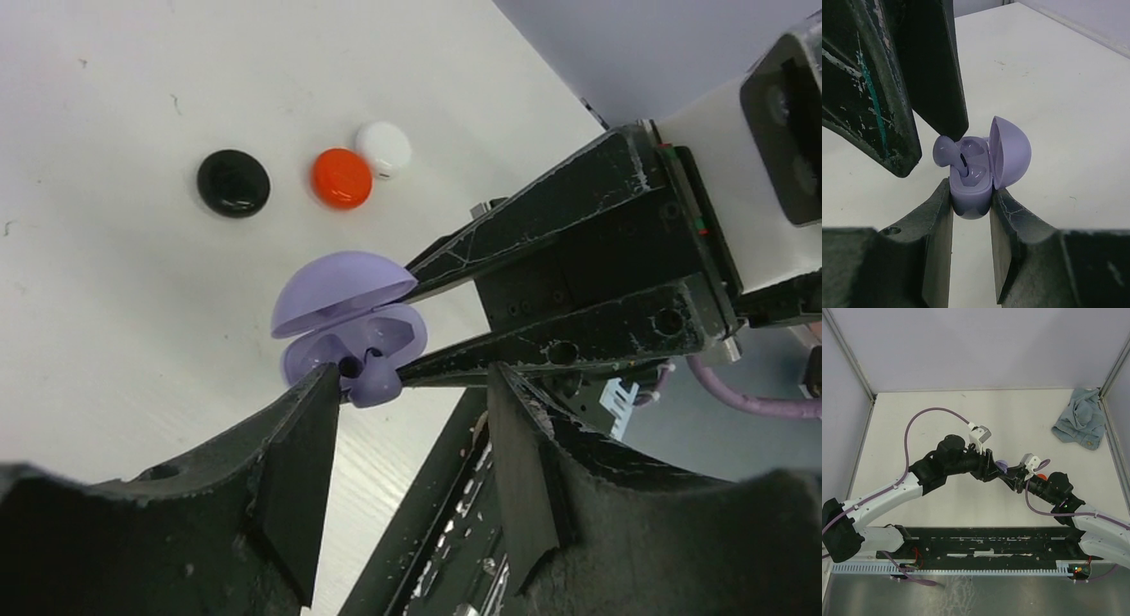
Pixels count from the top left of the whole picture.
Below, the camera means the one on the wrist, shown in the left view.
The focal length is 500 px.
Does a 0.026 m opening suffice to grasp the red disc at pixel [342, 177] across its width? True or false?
false
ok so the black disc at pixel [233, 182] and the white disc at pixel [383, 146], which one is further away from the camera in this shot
The white disc.
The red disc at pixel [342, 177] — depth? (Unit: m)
Roughly 0.383 m.
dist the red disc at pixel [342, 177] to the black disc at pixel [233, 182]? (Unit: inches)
About 3.2 in, straight-line.
